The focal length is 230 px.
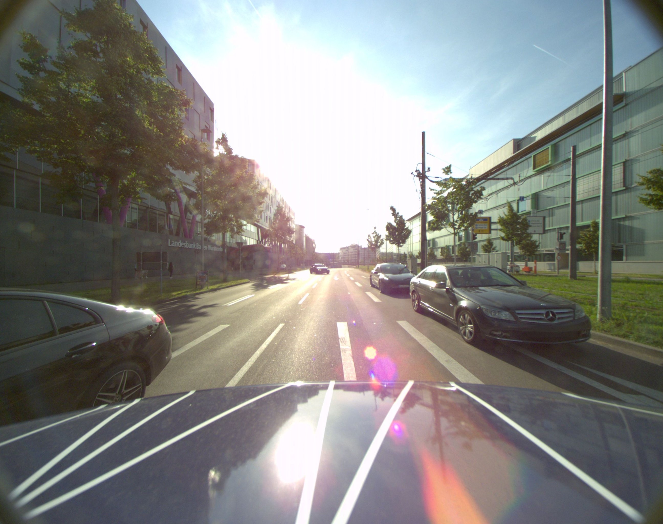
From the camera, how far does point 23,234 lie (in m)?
14.8

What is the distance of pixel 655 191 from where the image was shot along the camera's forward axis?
11001mm

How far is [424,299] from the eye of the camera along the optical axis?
593cm

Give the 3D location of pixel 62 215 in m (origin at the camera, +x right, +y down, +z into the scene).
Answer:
(-21.49, -3.93, 18.49)

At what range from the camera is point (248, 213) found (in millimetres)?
18439

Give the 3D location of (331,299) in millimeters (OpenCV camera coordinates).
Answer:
(-76, 1571, 10329)

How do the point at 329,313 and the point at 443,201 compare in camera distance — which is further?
the point at 443,201

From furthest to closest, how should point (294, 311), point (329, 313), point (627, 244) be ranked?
point (627, 244) → point (294, 311) → point (329, 313)

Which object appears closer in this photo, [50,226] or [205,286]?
[205,286]

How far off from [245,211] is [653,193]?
22794 mm

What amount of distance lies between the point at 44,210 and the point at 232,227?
1329cm

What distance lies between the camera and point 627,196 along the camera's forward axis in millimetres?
29952

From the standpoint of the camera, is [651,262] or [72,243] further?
[651,262]

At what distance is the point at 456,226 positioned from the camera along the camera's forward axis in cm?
1182

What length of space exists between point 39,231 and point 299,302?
19.5 metres

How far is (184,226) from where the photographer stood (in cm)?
3120

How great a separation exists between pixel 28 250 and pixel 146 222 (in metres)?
12.2

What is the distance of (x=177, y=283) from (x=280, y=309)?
14.4m

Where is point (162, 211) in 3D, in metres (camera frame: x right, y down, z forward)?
(-21.05, -6.48, 28.78)

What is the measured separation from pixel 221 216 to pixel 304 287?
1039 cm

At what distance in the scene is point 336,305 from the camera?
920 cm

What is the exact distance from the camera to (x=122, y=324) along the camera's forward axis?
106 inches

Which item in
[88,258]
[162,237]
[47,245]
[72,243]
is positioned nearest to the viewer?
[47,245]
